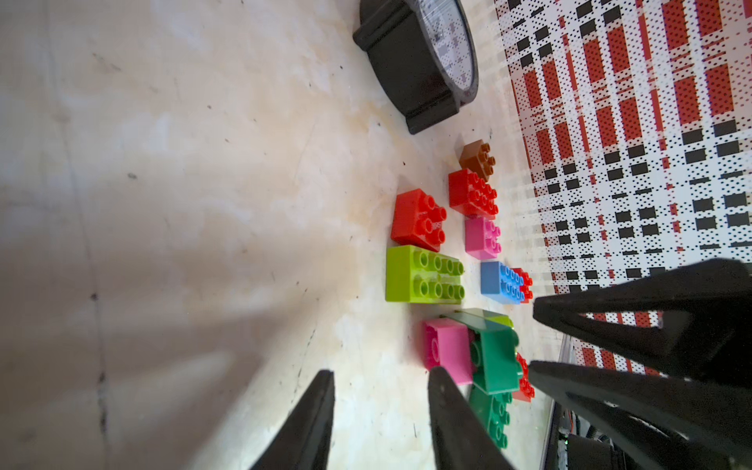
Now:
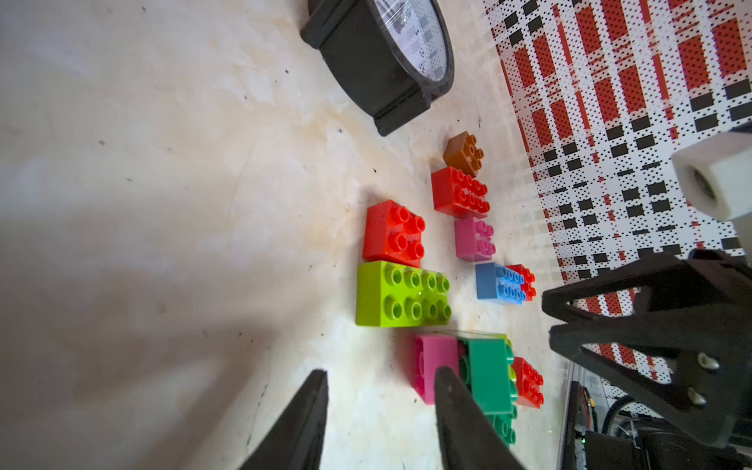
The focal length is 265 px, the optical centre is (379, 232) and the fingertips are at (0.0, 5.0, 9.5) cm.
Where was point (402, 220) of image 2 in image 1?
[429, 207]
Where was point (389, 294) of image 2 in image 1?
[417, 274]
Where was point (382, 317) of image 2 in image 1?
[411, 293]
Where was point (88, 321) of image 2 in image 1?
[193, 251]
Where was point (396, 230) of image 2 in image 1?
[423, 216]
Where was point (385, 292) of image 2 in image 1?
[414, 271]
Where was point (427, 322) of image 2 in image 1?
[446, 300]
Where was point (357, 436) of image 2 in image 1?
[379, 391]
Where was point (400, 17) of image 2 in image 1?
[437, 31]
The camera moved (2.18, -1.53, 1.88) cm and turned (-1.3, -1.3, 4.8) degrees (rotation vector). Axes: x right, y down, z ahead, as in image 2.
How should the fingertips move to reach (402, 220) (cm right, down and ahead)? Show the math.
Same point in image 1: (429, 207)
Lens distortion: small
Corrected for the turn = (429, 207) rotated by (1.3, 1.3, -4.8) degrees = (433, 196)
Parallax in x = 433 - 402 = 31 px
Pixels from centre = 433 - 379 = 54 px
Depth = (focal length * move right - pixels from centre * move ahead) / parallax = (265 * 2.18 - 54 * 1.88) / 31 = (577.7 - 101.52) / 31 = 476.18 / 31 = 15.4 cm
Right of the camera = (x - centre x) * depth / focal length = (402 - 379) * 15.4 / 265 = 1.3 cm
Down from the camera = (y - centre y) * depth / focal length = (220 - 232) * 15.4 / 265 = -0.7 cm
Offset = (right, down, depth) - fingertips = (1.3, -0.7, 15.4) - (0.0, 5.0, 9.5) = (1.3, -5.7, 5.9) cm
Would the fingertips close on that exact spot? no
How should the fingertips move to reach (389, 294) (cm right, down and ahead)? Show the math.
Same point in image 1: (417, 274)
Lens distortion: small
Corrected for the turn = (417, 274) rotated by (1.3, 1.3, -4.8) degrees = (426, 264)
Parallax in x = 426 - 389 = 37 px
Pixels from centre = 426 - 379 = 47 px
Depth = (focal length * move right - pixels from centre * move ahead) / parallax = (265 * 2.18 - 47 * 1.88) / 37 = (577.7 - 88.36) / 37 = 489.34 / 37 = 13.2 cm
Right of the camera: about 0.5 cm
Down from the camera: about 2.9 cm
Offset = (right, down, depth) - fingertips = (0.5, 2.9, 13.2) - (0.0, 5.0, 9.5) = (0.5, -2.1, 3.7) cm
Would the fingertips close on that exact spot? no
